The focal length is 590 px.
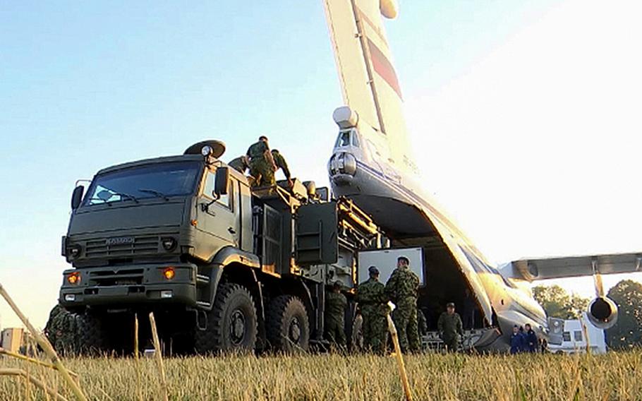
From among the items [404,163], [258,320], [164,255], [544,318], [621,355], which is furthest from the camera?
[544,318]

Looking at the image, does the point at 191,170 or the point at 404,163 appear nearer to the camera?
the point at 191,170

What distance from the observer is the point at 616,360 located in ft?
14.5

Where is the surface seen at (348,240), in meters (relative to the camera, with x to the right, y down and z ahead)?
(0.46, 0.67, 9.96)

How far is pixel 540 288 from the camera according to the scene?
68.8 metres

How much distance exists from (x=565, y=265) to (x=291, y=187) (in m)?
14.2

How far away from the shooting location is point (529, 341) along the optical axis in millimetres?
11797

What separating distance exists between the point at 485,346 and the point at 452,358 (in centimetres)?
742

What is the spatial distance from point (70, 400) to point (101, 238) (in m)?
4.54

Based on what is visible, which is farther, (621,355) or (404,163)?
(404,163)

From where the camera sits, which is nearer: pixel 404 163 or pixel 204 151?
pixel 204 151

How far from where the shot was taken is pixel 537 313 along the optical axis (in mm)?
16188

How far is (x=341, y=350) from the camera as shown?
24.8ft

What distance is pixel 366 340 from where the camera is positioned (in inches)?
327

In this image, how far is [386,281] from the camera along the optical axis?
9695mm

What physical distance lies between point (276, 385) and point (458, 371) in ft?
5.47

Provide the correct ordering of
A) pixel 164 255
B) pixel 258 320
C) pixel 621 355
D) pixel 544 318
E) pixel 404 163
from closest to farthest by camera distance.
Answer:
pixel 621 355
pixel 164 255
pixel 258 320
pixel 404 163
pixel 544 318

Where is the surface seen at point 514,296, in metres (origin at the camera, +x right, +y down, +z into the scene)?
(4.68, 2.33, 14.31)

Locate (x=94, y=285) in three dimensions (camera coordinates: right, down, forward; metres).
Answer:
(-2.40, 0.90, 6.28)

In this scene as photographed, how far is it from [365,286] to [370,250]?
1855 mm

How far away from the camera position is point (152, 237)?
636 centimetres

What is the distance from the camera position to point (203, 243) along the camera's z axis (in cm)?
645

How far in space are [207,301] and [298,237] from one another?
221 cm
